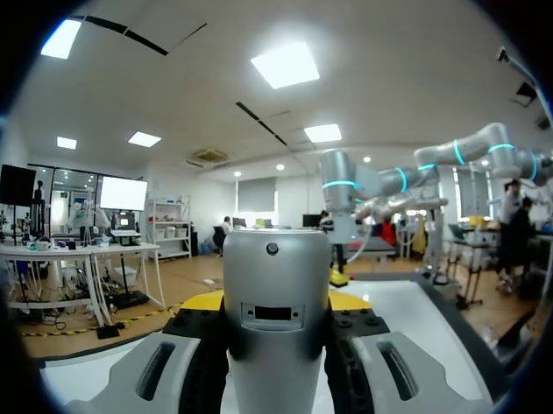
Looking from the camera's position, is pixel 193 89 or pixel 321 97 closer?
pixel 193 89

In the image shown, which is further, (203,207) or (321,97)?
(203,207)

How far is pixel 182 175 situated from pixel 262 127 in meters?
3.08

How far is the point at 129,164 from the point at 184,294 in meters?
4.15

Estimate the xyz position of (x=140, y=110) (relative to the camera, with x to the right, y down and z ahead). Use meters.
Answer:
(-2.076, -1.493, 1.982)

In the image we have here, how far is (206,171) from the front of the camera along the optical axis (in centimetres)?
515.9

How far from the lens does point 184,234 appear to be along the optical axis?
4565mm

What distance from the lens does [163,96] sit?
6.029ft

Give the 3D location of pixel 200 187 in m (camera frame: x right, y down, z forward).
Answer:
(-2.317, -0.597, 5.303)

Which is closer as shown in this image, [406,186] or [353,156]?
[406,186]

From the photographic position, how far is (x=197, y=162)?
456.8 cm

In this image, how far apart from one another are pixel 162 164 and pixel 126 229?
3.30m

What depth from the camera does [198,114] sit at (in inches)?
96.03

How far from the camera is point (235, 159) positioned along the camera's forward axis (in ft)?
15.36

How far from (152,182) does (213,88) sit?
3346 mm

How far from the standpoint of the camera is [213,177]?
5.49 meters

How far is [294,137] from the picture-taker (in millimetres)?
3477
